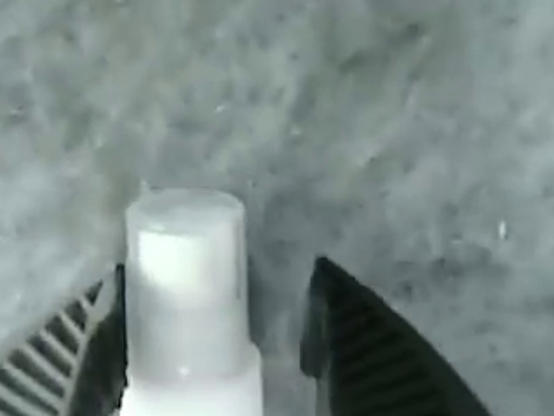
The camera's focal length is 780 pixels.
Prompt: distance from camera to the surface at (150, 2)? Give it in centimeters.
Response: 11.1

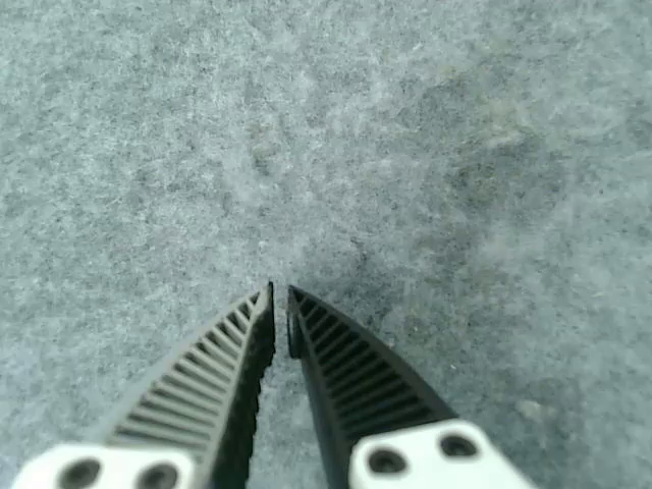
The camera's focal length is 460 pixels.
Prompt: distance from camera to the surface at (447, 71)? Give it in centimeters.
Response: 19.0

